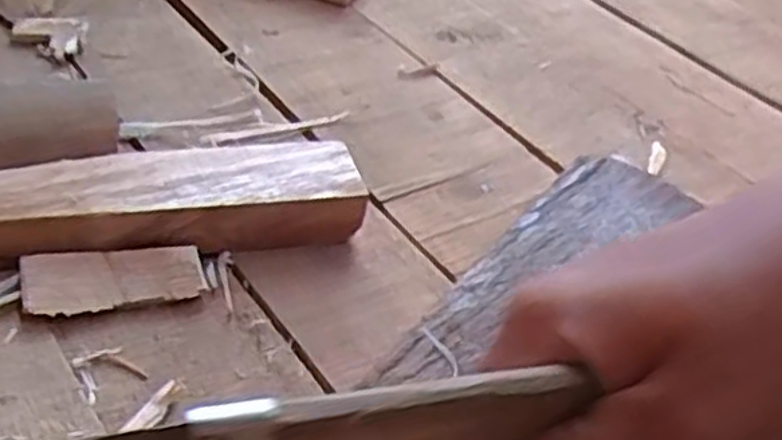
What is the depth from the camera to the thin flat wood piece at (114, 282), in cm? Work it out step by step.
Edges: (20, 287), (205, 276)
True span across the line of sight ≈ 8.3 cm
Span in the image = √((205 − 20)² + (287 − 276)²) = 185 px
Focal length ≈ 900 px
Distance from the camera = focal length × true span / span in the image = 900 × 8.3 / 185 = 40.4 cm
